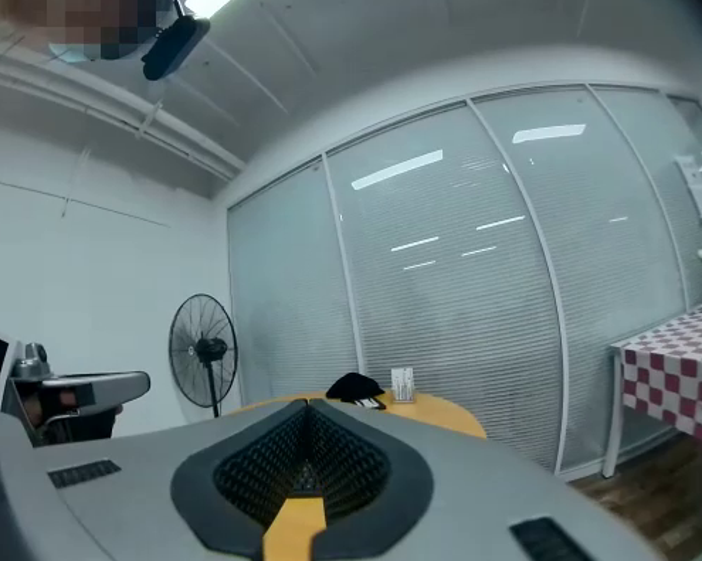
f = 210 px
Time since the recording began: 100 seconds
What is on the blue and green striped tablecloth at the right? The tablecloth at the right is actually checkered in red and white, not striped in blue and green.
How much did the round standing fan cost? Can't tell from the photo.
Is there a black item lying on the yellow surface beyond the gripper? Yes, a black item is lying on the yellow surface.
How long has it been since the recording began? 100 seconds
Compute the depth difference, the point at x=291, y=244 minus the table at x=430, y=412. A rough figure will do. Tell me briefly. Approximately 0.9 m.
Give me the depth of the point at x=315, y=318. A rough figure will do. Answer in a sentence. The point at x=315, y=318 sits about 1.4 m away.
